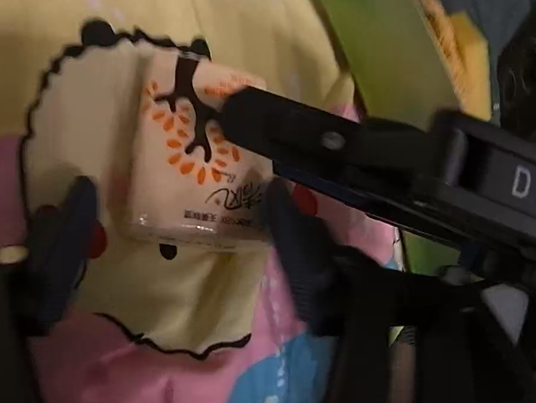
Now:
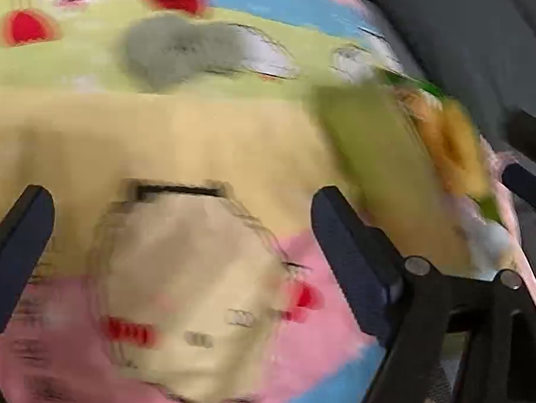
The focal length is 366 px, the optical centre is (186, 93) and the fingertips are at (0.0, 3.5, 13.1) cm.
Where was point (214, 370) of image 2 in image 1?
[187, 297]
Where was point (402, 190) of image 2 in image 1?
[411, 88]
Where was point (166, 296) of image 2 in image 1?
[120, 178]
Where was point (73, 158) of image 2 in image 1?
out of view
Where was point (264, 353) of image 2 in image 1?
[254, 275]
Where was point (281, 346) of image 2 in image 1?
[275, 267]
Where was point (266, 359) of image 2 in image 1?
[257, 283]
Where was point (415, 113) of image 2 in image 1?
[427, 8]
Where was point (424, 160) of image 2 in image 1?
[437, 56]
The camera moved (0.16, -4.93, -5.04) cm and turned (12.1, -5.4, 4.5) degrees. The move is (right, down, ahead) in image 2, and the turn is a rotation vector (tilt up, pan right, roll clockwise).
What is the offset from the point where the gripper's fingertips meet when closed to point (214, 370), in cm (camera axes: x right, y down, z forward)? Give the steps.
Same point in image 1: (187, 297)
Lens distortion: too large to triangulate
Depth by eye ~ 15.6 cm
Right of the camera ~ 1.5 cm
Down from the camera ~ 15.0 cm
Offset = (right, down, depth) - fingertips = (1.5, 15.0, 15.6) - (0.0, 3.5, 13.1) = (1.5, 11.5, 2.5) cm
Is that point where the fingertips would close? no
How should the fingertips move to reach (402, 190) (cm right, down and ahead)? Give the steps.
Same point in image 1: (411, 88)
Lens distortion: too large to triangulate
Depth by eye ~ 25.3 cm
Right of the camera ~ 17.6 cm
Down from the camera ~ 7.9 cm
Offset = (right, down, depth) - fingertips = (17.6, 7.9, 25.3) - (0.0, 3.5, 13.1) = (17.6, 4.4, 12.2) cm
Is that point where the fingertips would close? no
